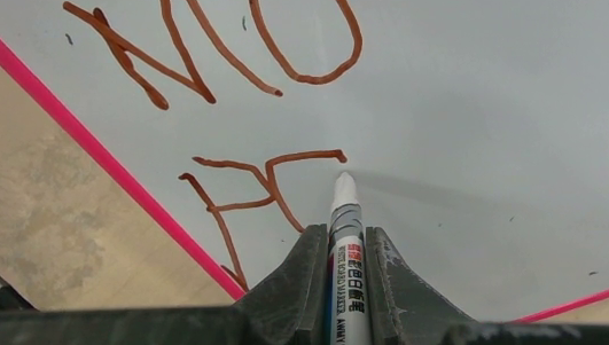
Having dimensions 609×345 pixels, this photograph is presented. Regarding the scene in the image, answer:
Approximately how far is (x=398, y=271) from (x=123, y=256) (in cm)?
31.6

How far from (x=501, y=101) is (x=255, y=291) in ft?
0.404

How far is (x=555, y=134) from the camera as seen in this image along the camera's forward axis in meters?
0.184

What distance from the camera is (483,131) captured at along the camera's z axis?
0.597 feet

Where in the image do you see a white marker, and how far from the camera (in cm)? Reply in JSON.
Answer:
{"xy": [348, 257], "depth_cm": 11.8}

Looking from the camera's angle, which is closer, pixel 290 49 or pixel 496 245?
pixel 290 49

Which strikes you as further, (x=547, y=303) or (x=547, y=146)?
(x=547, y=303)

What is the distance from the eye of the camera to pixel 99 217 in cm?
39.3

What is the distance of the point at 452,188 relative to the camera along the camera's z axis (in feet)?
0.655

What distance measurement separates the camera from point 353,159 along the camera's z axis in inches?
7.40

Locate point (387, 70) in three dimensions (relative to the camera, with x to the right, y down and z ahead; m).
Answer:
(0.028, -0.034, 0.165)

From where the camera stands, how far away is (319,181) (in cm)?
19.4

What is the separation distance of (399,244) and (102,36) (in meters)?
0.142

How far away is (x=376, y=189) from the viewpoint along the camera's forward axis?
19.8 centimetres

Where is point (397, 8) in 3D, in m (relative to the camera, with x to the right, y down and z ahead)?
(0.029, -0.051, 0.151)

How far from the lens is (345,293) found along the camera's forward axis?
0.347ft

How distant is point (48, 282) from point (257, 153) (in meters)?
0.289

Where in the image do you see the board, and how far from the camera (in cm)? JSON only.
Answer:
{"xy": [571, 79], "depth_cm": 16.9}

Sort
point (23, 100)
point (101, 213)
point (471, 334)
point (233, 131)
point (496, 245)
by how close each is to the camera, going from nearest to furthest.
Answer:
1. point (471, 334)
2. point (233, 131)
3. point (496, 245)
4. point (101, 213)
5. point (23, 100)
